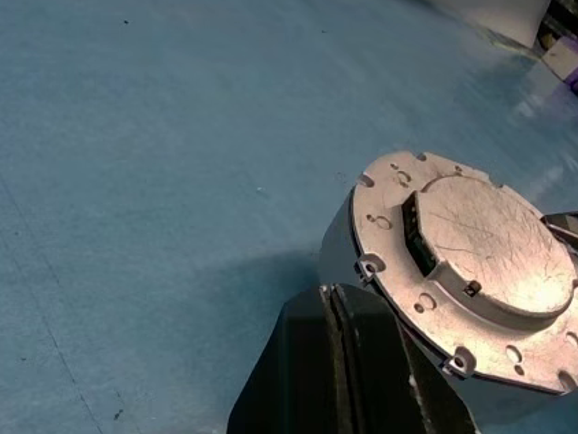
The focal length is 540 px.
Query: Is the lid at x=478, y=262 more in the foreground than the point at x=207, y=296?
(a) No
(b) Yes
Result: b
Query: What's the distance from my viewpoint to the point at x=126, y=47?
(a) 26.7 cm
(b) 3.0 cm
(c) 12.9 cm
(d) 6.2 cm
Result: a
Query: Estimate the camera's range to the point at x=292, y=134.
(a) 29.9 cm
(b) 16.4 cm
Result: a
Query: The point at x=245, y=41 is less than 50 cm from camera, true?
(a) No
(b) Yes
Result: b
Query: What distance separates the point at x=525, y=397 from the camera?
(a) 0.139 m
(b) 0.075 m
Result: a
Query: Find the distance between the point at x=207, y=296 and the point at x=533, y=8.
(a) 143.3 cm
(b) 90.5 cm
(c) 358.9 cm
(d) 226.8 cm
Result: b
